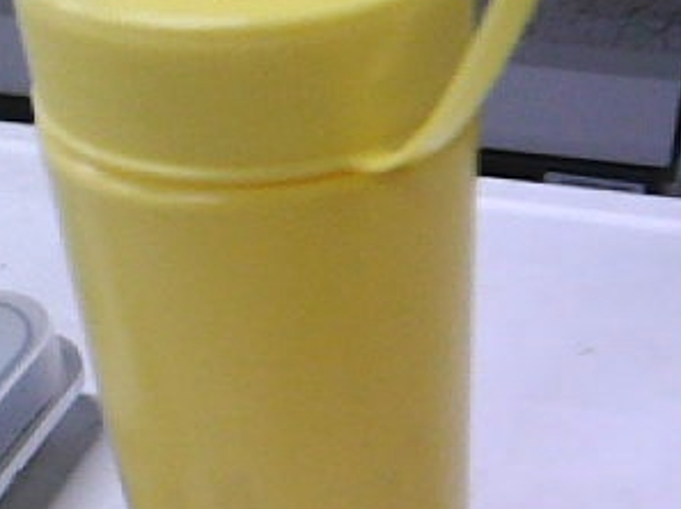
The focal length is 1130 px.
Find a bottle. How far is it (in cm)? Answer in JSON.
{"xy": [246, 17], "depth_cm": 13.4}
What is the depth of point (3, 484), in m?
0.277
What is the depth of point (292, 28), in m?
0.134
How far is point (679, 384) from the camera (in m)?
0.334
